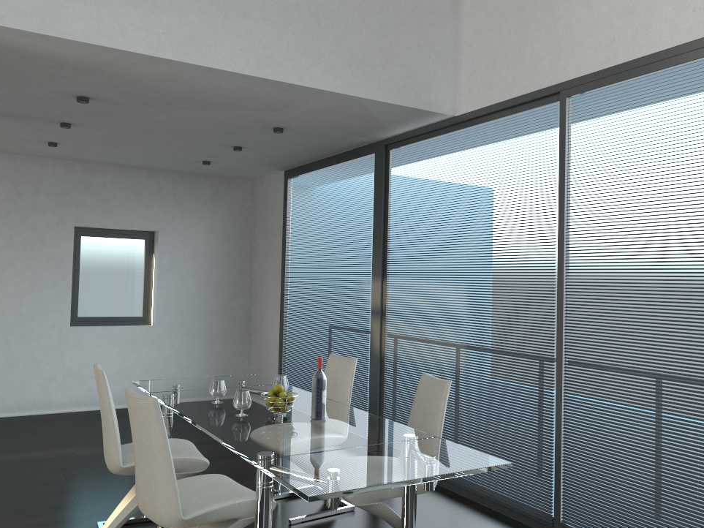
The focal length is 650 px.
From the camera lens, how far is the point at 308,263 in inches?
264

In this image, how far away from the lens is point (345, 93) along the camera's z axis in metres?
4.26

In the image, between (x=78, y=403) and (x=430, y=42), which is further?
(x=78, y=403)

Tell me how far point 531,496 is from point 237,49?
324 cm

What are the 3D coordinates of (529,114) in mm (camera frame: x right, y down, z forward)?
(1140, -959, 4138)

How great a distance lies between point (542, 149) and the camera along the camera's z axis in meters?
4.03

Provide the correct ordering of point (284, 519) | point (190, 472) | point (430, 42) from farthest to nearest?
point (430, 42)
point (284, 519)
point (190, 472)

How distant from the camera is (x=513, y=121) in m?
4.26

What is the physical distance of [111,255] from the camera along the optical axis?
24.4 ft

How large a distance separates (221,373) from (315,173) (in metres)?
2.80

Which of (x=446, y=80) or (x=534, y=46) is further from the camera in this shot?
(x=446, y=80)

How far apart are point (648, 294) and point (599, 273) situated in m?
0.33

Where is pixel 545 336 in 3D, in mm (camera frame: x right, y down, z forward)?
(1173, 440, 3917)

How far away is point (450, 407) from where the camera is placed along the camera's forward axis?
4678 mm

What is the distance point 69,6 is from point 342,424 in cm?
261

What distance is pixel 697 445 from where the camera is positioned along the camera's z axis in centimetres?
309

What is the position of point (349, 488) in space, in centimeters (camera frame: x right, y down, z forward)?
(-1, 79, 229)

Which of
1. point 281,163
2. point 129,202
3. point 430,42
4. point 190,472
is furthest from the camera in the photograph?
point 129,202

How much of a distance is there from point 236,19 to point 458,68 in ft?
5.57

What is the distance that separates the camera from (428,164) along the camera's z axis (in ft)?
16.4

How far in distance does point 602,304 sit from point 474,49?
2078 mm

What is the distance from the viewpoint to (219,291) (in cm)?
786
